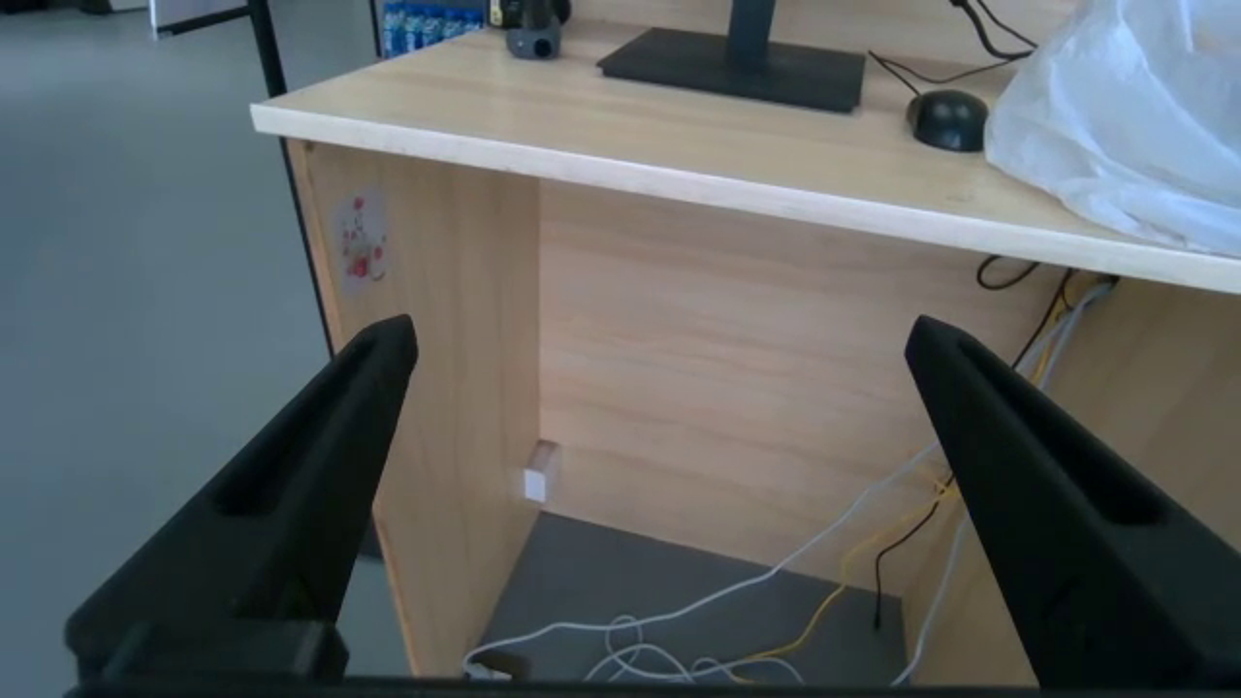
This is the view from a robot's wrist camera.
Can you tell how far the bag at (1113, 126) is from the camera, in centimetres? 34.4
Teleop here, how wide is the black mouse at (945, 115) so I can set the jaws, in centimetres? 5.3
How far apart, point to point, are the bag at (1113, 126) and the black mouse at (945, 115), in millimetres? 116
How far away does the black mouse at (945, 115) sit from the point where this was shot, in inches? 17.4
